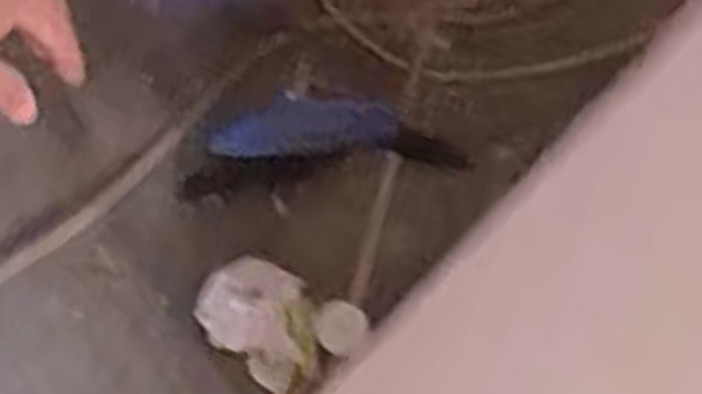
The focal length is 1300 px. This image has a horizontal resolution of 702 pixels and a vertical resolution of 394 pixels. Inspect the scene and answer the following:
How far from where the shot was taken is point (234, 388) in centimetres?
142.2

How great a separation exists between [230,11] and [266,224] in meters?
0.250

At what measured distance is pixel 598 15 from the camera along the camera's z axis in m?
1.604

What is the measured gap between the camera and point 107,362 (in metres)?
1.423

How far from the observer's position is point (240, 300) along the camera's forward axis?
1408 millimetres

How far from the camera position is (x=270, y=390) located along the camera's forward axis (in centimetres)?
142.6

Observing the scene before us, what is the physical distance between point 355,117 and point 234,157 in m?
0.154

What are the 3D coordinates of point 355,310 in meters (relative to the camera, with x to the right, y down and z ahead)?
(0.004, 0.127, 1.467)

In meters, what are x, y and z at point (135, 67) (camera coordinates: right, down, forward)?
(-0.251, -0.152, 1.497)

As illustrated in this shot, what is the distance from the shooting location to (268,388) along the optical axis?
4.678ft

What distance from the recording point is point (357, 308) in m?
1.467

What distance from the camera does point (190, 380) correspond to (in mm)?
1424

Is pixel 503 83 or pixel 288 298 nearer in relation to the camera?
pixel 288 298

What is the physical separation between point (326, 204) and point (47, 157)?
0.329 m

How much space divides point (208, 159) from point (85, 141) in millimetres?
146

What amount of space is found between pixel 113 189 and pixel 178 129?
0.340 ft

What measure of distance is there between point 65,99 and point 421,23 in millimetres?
441

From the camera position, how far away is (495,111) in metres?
1.569

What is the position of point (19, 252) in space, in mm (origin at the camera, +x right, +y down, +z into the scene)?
(-373, 63, 1437)
